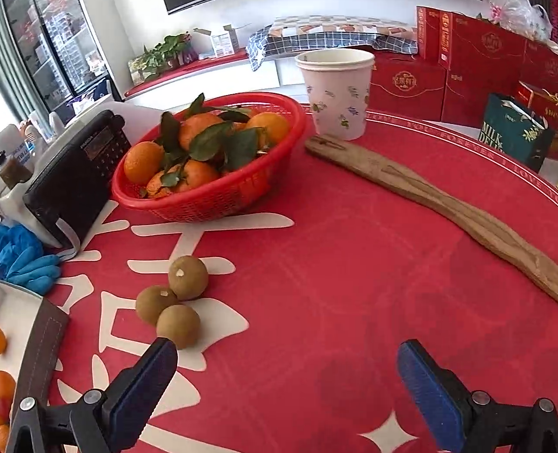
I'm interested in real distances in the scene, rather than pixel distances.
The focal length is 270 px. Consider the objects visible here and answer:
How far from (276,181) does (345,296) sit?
0.346 ft

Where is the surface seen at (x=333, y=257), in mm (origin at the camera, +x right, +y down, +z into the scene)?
(34, 19, 163)

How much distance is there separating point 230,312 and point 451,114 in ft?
4.258

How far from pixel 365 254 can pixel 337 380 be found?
78 millimetres

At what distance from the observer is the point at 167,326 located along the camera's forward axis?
0.128 metres

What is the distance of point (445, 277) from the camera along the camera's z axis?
13.8cm

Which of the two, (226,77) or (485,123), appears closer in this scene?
(485,123)

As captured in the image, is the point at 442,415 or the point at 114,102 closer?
the point at 442,415

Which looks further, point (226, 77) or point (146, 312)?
point (226, 77)

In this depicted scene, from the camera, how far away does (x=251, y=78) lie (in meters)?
1.327

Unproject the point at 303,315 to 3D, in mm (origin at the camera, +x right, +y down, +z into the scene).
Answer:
(14, 49, 141)

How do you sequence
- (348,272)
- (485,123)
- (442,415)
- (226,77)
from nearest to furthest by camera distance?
(442,415), (348,272), (485,123), (226,77)

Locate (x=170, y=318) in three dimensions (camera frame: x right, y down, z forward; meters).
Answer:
(-0.059, 0.048, 0.131)

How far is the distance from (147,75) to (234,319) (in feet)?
6.275

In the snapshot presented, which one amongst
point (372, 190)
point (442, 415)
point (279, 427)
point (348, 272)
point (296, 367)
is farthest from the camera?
point (372, 190)

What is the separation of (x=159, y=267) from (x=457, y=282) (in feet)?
0.675

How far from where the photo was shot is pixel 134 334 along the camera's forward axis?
151 millimetres

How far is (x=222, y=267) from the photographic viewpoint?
0.571 feet

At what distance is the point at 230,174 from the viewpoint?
15.3cm

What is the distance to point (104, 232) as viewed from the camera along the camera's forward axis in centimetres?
23.3

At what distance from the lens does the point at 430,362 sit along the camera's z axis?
76mm

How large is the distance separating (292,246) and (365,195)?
0.232 feet

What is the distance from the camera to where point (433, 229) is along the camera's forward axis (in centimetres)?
16.3
